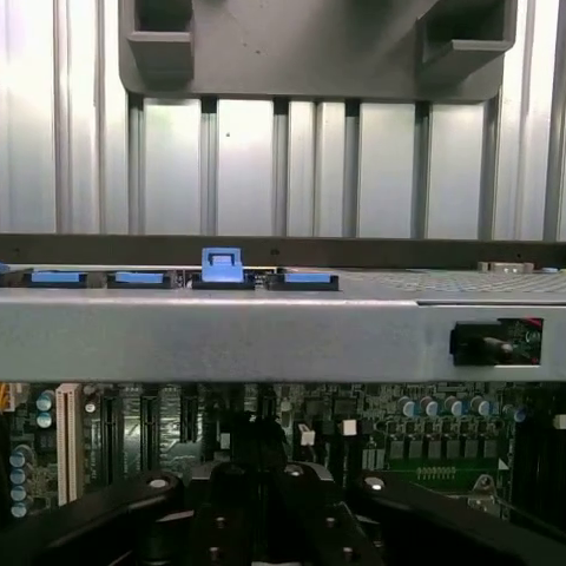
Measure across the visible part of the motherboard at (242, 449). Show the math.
True span ~ 27.0 cm
Opposite edges: (13, 450), (513, 449)
Span in pixels = sqrt((513 - 13)**2 + (450 - 449)**2) = 500 px
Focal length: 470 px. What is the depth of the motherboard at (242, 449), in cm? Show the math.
Depth = focal length * true span / span in pixels = 470 * 27.0 / 500 = 25.4 cm
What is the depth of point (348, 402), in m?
0.245
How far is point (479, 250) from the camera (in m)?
0.249
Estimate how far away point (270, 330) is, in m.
0.092
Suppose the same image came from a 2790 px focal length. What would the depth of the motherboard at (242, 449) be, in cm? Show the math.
Depth = focal length * true span / span in pixels = 2790 * 27.0 / 500 = 150.7 cm
